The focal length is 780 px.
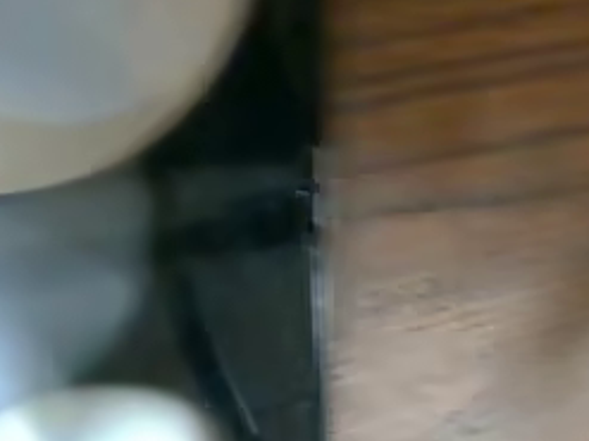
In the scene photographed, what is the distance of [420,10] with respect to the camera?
4.14 inches

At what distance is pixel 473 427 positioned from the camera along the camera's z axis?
147mm

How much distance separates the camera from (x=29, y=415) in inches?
4.22

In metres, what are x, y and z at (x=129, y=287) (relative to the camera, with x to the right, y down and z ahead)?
(-0.021, 0.009, 0.104)

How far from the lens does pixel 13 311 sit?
0.10 meters

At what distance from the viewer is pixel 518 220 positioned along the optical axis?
12.8 centimetres

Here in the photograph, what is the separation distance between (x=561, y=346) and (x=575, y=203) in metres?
0.03

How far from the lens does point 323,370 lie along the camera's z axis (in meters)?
0.13

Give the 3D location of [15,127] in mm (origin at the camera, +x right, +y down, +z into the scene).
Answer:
(-31, -10, 91)

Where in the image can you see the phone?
(242,353)

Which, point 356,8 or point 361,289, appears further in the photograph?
point 361,289

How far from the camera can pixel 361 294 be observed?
0.12 meters

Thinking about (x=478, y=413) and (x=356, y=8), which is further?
(x=478, y=413)

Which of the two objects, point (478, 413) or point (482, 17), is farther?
point (478, 413)

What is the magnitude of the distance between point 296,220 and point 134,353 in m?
0.03

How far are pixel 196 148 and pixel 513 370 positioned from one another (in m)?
0.08

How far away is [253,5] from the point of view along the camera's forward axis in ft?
0.32

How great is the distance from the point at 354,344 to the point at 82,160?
0.05m
